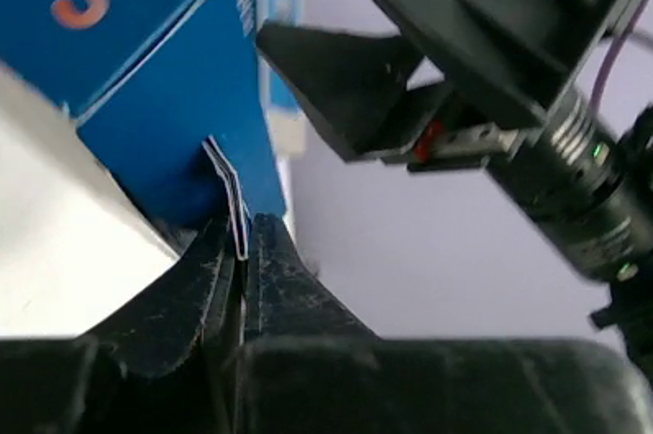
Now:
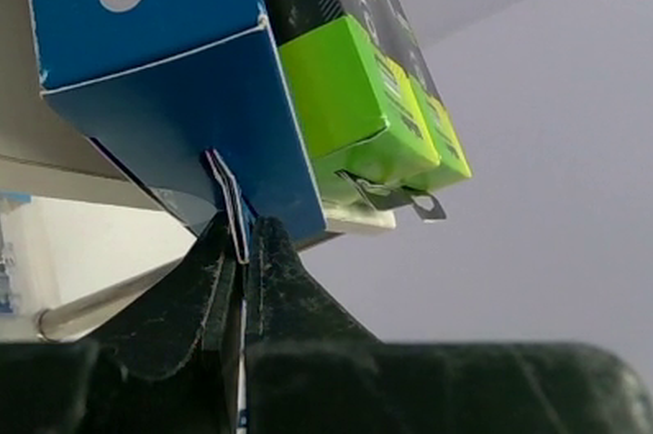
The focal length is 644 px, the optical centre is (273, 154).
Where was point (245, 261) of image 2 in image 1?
on the gripper
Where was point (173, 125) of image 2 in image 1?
moved
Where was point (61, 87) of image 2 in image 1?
moved
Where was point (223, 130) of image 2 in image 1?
moved
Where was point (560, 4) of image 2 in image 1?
out of view
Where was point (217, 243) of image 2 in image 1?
on the gripper
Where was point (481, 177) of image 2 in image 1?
out of view
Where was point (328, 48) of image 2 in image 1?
out of view
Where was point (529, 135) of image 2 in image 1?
out of view
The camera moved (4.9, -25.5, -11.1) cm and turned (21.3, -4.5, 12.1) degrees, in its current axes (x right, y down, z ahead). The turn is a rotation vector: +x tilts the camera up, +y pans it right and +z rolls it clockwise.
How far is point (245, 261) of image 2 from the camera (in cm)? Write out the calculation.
Match in image 1: it moves with the camera, so can't triangulate
Depth ≈ 11.2 cm
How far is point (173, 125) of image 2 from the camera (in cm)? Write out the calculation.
Match in image 1: it moved, so can't triangulate
Depth ≈ 11.2 cm
